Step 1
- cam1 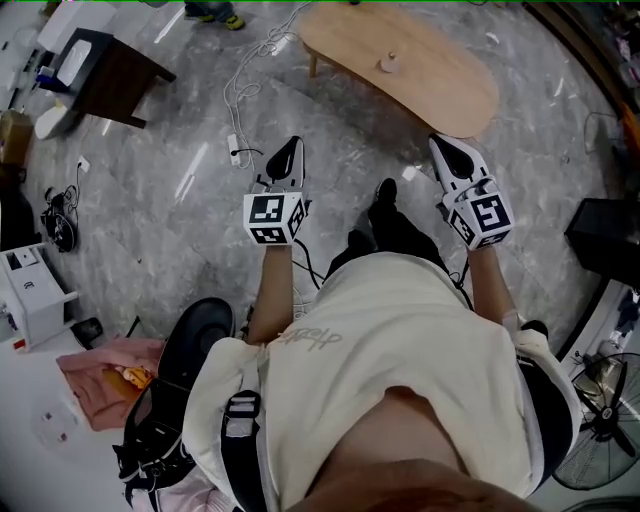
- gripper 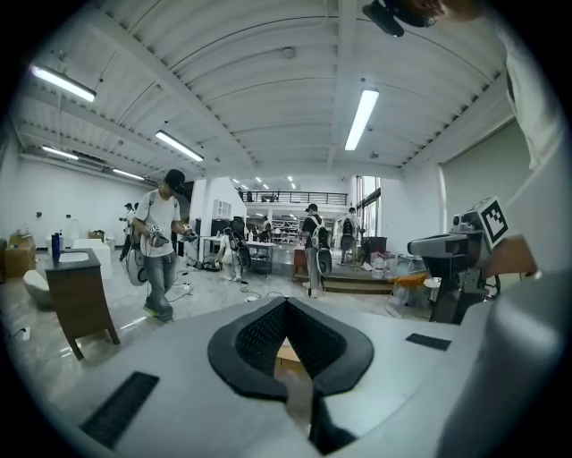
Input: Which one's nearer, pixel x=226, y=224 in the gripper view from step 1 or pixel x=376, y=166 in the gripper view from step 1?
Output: pixel x=376, y=166 in the gripper view from step 1
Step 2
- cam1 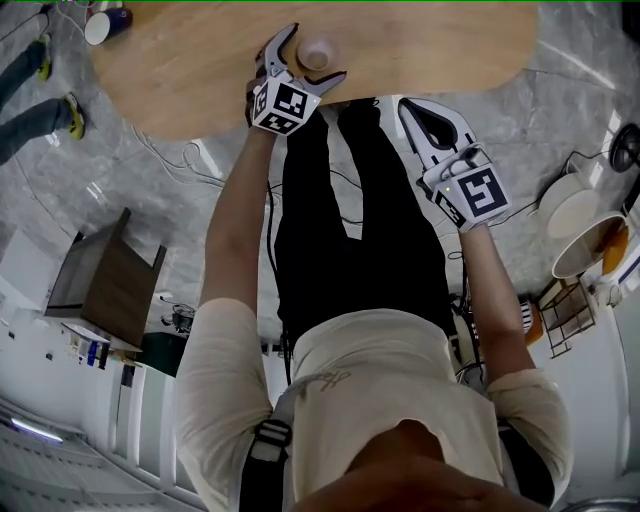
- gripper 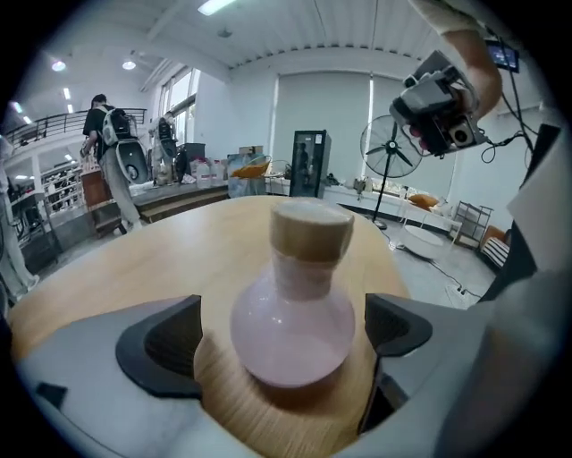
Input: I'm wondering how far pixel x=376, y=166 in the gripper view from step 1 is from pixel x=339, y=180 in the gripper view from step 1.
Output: approx. 273 centimetres
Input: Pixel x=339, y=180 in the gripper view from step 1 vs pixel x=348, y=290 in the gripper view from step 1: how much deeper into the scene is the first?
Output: approx. 319 centimetres
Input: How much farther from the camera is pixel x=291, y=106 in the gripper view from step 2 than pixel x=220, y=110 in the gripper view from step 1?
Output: 46 centimetres
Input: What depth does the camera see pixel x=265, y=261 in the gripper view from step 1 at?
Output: approx. 329 centimetres
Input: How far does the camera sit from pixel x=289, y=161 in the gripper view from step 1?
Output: approx. 335 centimetres
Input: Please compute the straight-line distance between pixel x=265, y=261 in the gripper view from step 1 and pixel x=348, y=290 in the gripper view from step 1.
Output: approx. 199 centimetres
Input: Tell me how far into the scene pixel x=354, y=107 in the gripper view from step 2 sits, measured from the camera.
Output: approx. 173 centimetres
